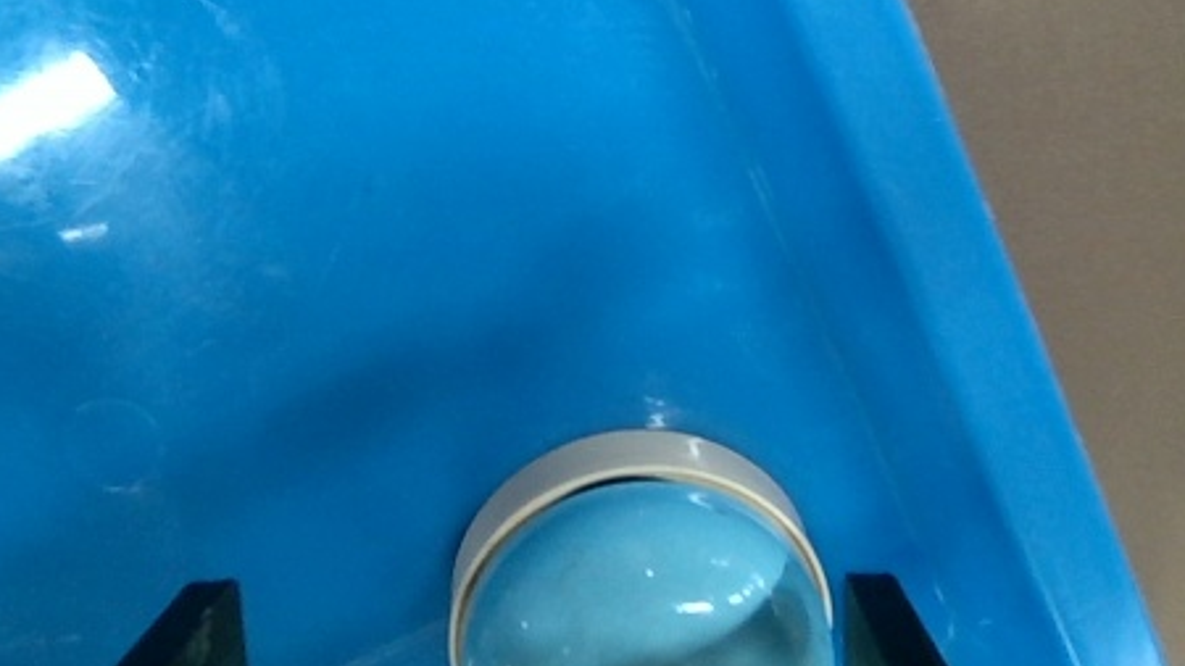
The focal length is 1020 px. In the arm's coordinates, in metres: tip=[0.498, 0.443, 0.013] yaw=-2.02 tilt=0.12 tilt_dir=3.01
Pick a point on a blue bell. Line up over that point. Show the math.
Blue bell: at (643, 630)
Spot straight below the gripper: (541, 595)
Gap right in the image ≈ 0.015 m
Gap up in the image ≈ 0.004 m
Image right, in the arm's axes = (cos(yaw), sin(yaw)) = (cos(-2.02), sin(-2.02)) = (-0.434, -0.901)
Image up, in the arm's axes = (-sin(yaw), cos(yaw)) = (0.901, -0.434)
Move = gap right × image right + gap up × image up = 0.015 × (-0.434, -0.901) + 0.004 × (0.901, -0.434) = (-0.003, -0.015) m
New position = tip + move = (0.498, 0.443) + (-0.003, -0.015) = (0.495, 0.428) m
Distance to move = √((-0.003)² + (-0.015)²) = 0.015 m
Lined up already (within 0.02 m)? 0.015 < 0.02, so yes
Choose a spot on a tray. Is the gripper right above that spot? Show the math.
Tray: at (290, 117)
Spot straight below the gripper: (541, 595)
Gap right in the image ≈ -0.037 m
Gap up in the image ≈ 0.077 m
Image right, in the arm's axes = (cos(yaw), sin(yaw)) = (cos(-2.02), sin(-2.02)) = (-0.434, -0.901)
Image up, in the arm's axes = (-sin(yaw), cos(yaw)) = (0.901, -0.434)
Move = gap right × image right + gap up × image up = -0.037 × (-0.434, -0.901) + 0.077 × (0.901, -0.434) = (0.085, 0.000) m
New position = tip + move = (0.498, 0.443) + (0.085, 0.000) = (0.583, 0.443) m
Distance to move = √(0.085² + 0.000²) = 0.085 m
Lined up (within 0.02 m)? 0.085 ≥ 0.02, so no
